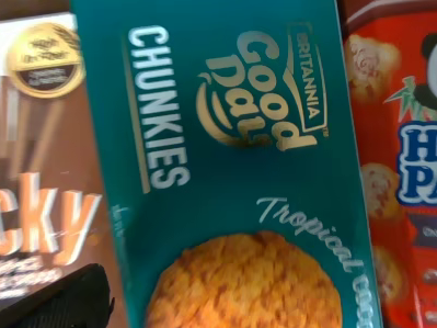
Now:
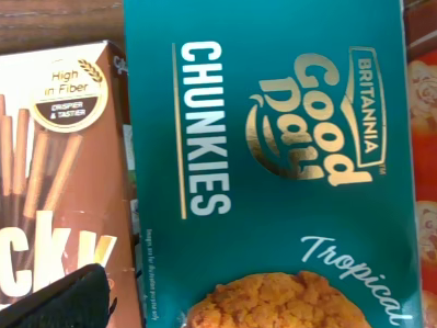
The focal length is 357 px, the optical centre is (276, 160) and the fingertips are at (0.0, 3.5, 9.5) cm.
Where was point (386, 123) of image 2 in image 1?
[325, 90]
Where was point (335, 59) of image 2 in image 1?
[274, 35]
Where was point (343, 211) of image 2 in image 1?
[293, 173]
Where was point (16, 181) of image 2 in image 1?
[1, 145]
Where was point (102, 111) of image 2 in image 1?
[82, 78]
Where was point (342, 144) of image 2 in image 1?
[287, 112]
